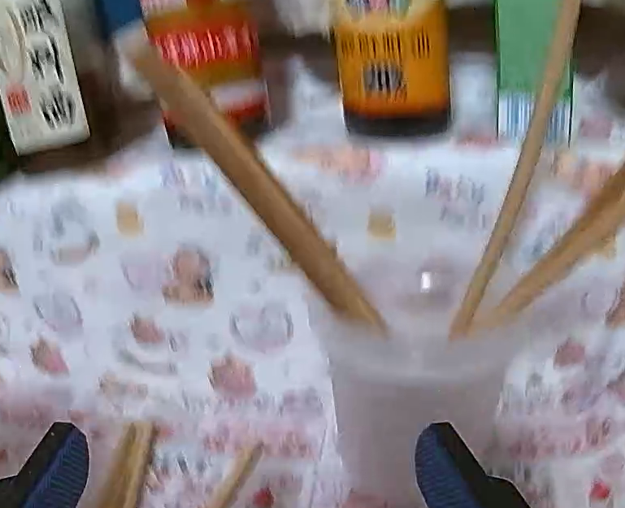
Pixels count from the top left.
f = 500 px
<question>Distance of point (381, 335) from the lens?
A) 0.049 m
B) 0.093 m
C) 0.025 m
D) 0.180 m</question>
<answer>D</answer>
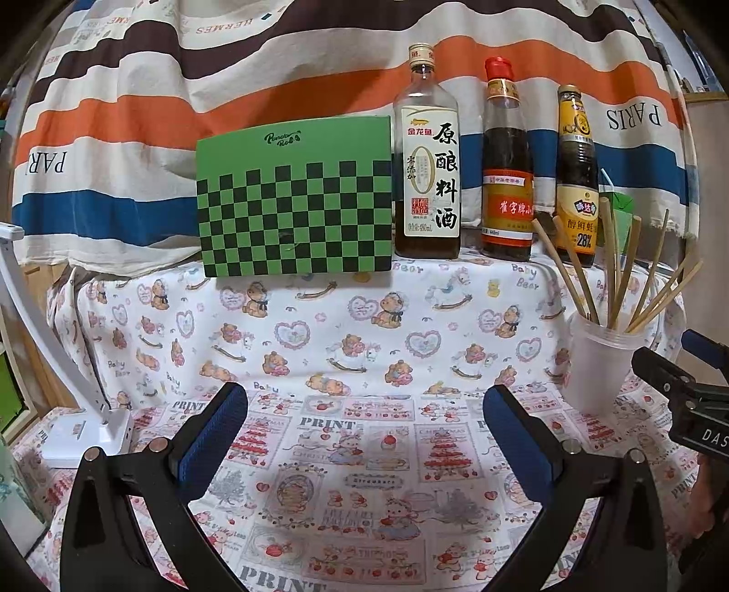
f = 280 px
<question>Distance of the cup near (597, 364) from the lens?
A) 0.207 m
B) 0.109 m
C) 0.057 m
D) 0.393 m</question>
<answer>A</answer>
